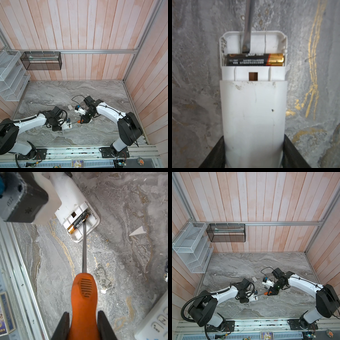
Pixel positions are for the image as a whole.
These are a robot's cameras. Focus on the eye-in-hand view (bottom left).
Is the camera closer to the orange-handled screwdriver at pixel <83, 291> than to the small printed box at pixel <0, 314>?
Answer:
yes
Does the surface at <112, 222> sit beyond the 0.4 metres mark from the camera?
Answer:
no
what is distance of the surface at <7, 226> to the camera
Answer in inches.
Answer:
approx. 10.6 inches
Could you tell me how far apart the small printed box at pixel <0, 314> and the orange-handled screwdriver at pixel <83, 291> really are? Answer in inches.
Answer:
approx. 10.8 inches
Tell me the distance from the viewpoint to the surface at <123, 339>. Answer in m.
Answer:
approx. 0.163 metres
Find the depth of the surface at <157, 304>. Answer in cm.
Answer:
approx. 13.1 centimetres
